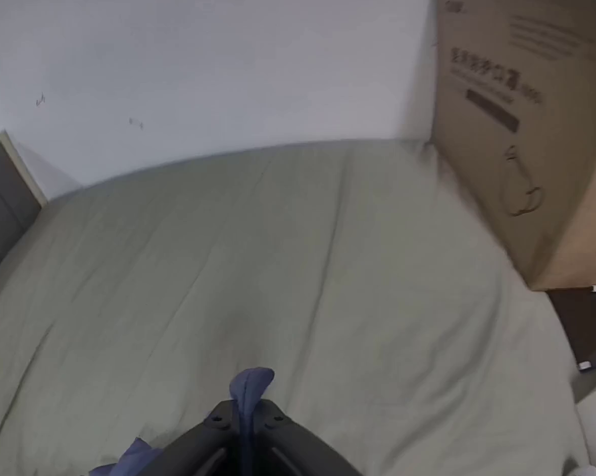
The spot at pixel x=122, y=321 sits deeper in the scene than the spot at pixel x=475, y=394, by 11.2 centimeters.
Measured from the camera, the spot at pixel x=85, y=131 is 77.1 centimeters away.
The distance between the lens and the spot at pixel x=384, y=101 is 78.6 centimeters.
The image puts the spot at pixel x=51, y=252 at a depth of 59.5 centimeters.
